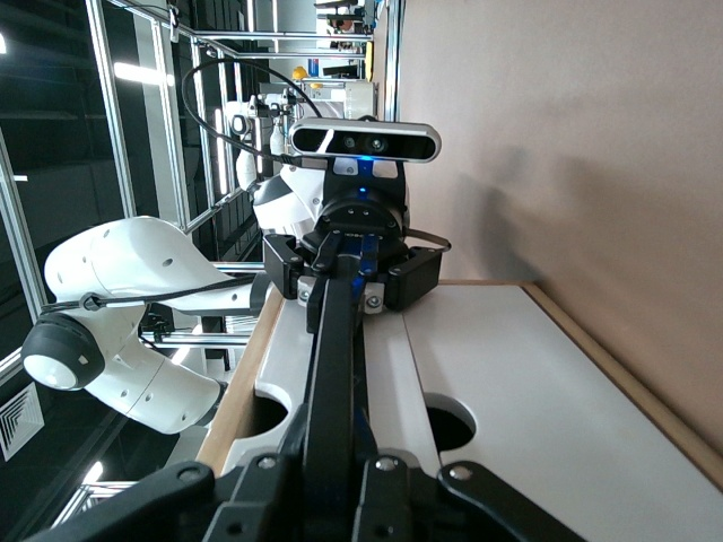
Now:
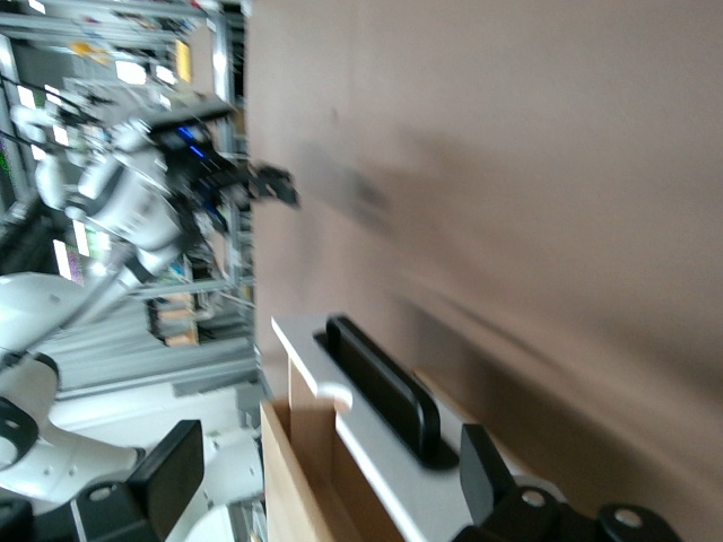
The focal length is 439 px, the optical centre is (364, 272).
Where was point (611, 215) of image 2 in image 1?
out of view
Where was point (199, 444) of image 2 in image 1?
on the gripper
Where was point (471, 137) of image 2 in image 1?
out of view
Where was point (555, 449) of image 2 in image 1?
out of view
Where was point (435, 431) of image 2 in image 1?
moved
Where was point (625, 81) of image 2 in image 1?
out of view
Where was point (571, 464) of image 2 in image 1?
out of view
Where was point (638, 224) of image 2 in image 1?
out of view
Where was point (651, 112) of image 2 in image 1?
out of view
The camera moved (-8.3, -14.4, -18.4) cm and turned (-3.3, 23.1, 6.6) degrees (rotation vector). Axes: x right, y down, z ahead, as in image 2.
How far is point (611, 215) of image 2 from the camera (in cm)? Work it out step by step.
Same point in image 1: out of view, so can't triangulate
Depth by eye ≈ 30.2 cm
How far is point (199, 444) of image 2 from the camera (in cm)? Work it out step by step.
Same point in image 1: it moves with the camera, so can't triangulate
Depth by eye ≈ 14.7 cm
